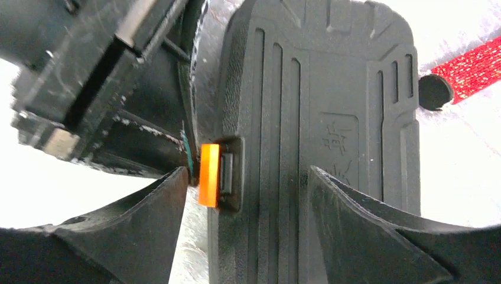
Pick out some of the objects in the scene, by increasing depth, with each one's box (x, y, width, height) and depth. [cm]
- black plastic tool case: [209, 0, 211, 284], 16.4 cm
- red glittery tube: [431, 37, 70, 67], 23.4 cm

